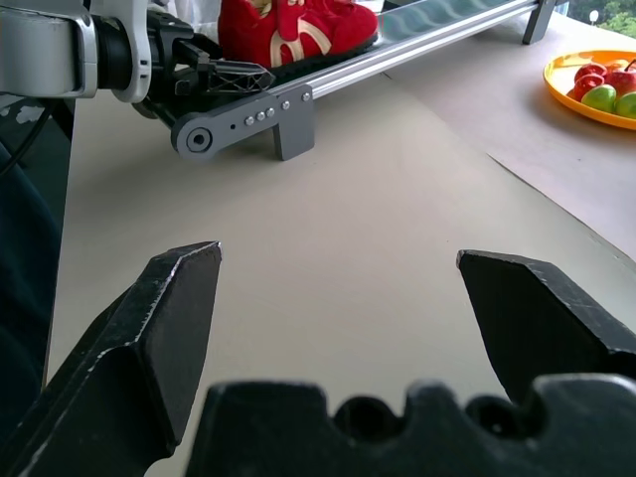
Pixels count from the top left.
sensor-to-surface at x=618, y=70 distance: 44 cm
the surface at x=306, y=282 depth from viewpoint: 29 cm
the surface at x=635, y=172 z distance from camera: 36 cm
